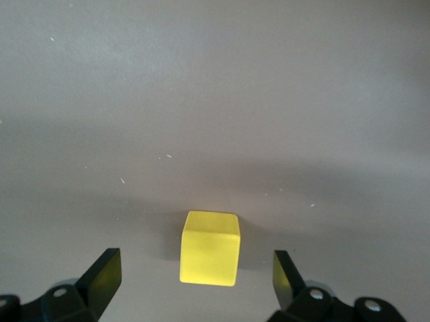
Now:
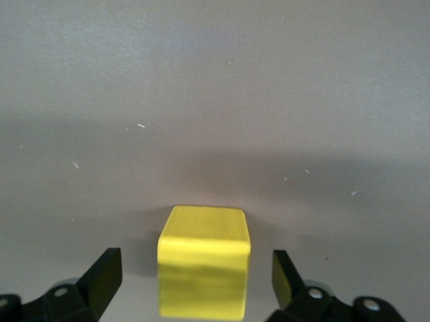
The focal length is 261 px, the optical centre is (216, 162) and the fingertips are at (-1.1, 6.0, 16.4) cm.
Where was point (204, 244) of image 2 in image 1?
[210, 236]
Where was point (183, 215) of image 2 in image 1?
[196, 217]
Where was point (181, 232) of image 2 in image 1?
[196, 228]
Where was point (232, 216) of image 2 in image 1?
[229, 219]
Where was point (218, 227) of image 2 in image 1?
[219, 225]
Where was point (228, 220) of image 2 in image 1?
[226, 221]
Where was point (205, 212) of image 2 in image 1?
[211, 216]
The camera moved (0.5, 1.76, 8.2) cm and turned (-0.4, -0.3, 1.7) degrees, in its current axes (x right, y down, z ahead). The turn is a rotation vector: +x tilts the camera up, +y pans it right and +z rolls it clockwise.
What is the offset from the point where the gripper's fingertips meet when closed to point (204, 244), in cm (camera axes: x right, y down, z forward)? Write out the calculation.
Match in image 1: (210, 236)
Lens distortion: small, but the shift is too small to rely on once the turn is undone
Depth by eye ≈ 14.0 cm
Right of the camera = (x − centre x) × depth / focal length = (204 − 216) × 14.0 / 261 = -0.6 cm
Down from the camera = (y − centre y) × depth / focal length = (244 − 162) × 14.0 / 261 = 4.4 cm
From the fingertips = (right, down, depth) − fingertips = (-0.6, 4.4, 14.0) − (-1.1, 6.0, 16.4) = (0.5, -1.6, -2.4) cm
Between the fingers? maybe
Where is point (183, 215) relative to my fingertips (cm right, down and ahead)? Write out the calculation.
Match in image 1: (196, 217)
Lens distortion: small
Corrected for the turn = (196, 217) rotated by (0.4, 0.3, -1.7) degrees = (199, 216)
Shift in x = 199 − 183 = 16 px
Pixels from centre = 199 − 216 = -17 px
Depth = (focal length × move right − pixels from centre × move ahead) / shift = (261 × 0.5 − (-17) × 8.2) / 16 = (130.5 − (-139.4)) / 16 = 269.9 / 16 = 16.9 cm
Right of the camera = (x − centre x) × depth / focal length = (183 − 216) × 16.9 / 261 = -2.1 cm
Down from the camera = (y − centre y) × depth / focal length = (215 − 162) × 16.9 / 261 = 3.4 cm
From the fingertips = (right, down, depth) − fingertips = (-2.1, 3.4, 16.9) − (-1.1, 6.0, 16.4) = (-1.0, -2.6, 0.5) cm
Between the fingers? no
